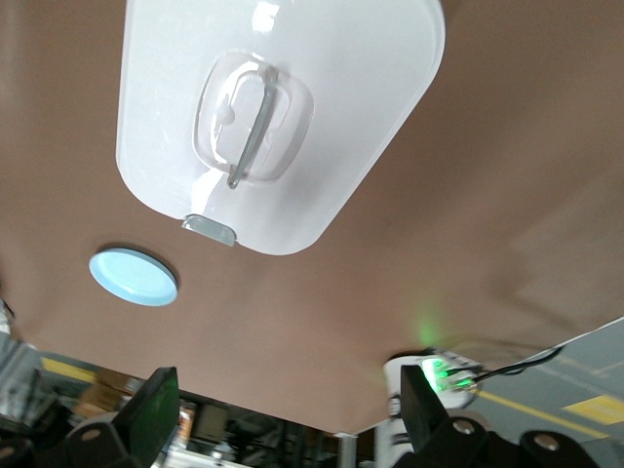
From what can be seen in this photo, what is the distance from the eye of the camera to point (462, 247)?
2.071ft

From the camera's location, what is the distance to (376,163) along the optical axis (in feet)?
1.756

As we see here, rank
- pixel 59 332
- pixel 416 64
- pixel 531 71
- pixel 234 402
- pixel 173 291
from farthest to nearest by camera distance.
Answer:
pixel 234 402 → pixel 59 332 → pixel 173 291 → pixel 531 71 → pixel 416 64

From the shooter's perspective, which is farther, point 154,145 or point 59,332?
point 59,332

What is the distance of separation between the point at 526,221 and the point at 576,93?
0.201 m

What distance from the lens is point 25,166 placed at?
63.0cm

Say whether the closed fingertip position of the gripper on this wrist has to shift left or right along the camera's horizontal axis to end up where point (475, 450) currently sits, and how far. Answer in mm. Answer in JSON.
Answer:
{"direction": "right", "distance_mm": 51}

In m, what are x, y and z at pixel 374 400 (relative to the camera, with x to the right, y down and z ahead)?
(0.184, 0.501, 1.144)

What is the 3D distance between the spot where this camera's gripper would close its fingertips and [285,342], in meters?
0.815

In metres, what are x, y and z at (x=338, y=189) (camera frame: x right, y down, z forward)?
(0.025, -0.047, 0.388)

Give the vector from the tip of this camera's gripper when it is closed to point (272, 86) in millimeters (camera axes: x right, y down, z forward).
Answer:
(-24, -186, 153)

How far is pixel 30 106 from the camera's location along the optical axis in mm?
541

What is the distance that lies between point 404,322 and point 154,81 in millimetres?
673

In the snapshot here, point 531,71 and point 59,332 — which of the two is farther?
point 59,332

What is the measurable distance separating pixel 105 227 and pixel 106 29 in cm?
38.7

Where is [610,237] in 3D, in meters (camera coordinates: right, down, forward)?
(0.457, 0.003, 0.575)

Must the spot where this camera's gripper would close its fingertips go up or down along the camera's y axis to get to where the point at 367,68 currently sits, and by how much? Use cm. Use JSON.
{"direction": "up", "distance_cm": 19.2}

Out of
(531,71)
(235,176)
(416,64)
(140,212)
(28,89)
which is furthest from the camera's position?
(140,212)

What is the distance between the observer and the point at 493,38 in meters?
0.409

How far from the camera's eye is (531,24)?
394 mm

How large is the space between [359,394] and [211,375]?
46.0cm

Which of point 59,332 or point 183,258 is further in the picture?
point 59,332

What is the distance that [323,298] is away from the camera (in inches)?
31.09

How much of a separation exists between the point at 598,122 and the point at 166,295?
0.833 meters

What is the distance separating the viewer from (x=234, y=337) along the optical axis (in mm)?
968

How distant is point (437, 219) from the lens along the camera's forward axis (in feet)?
1.955

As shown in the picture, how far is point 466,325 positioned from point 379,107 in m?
0.620
